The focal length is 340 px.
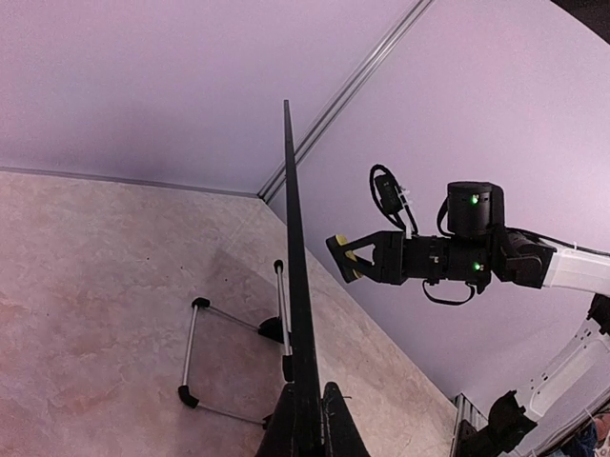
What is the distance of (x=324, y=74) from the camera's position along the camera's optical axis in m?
0.74

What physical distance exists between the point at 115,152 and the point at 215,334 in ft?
1.13

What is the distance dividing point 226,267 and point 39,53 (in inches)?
16.50

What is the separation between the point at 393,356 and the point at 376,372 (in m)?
0.11

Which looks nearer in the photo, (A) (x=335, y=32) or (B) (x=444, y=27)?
(A) (x=335, y=32)

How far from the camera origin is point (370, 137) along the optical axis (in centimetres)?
81.9

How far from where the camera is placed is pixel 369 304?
819 mm

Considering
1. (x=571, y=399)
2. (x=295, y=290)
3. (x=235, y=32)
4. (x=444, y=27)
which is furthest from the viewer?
(x=444, y=27)

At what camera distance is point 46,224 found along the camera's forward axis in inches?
12.65

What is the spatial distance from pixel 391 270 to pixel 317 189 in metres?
0.50

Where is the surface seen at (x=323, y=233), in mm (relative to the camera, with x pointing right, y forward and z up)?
(47, 882, -12)

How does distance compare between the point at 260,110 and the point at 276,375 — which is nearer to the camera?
the point at 276,375

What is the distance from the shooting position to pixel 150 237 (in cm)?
45.1

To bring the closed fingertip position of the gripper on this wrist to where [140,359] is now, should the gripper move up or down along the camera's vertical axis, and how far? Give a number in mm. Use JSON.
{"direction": "down", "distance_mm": 80}

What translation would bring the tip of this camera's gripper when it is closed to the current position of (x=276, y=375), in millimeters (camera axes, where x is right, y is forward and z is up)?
(-38, 310, -138)

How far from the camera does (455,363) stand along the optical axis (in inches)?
28.12

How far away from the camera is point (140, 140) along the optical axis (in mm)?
513

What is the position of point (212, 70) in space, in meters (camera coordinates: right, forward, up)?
(-0.160, 0.517, 0.270)

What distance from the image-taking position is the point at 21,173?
13.40 inches

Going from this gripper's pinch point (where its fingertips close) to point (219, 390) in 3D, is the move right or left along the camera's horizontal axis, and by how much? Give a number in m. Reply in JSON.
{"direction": "left", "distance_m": 0.094}

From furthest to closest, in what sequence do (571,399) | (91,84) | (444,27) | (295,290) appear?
(444,27)
(571,399)
(91,84)
(295,290)

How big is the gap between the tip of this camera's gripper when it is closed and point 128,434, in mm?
232

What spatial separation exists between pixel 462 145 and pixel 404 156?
14.5 centimetres

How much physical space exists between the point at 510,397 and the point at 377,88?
0.77 meters

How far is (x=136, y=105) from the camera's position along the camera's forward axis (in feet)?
1.50

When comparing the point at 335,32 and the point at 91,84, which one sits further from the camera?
the point at 335,32

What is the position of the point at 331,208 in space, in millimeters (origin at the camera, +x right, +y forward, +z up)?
(66, 872, 55)
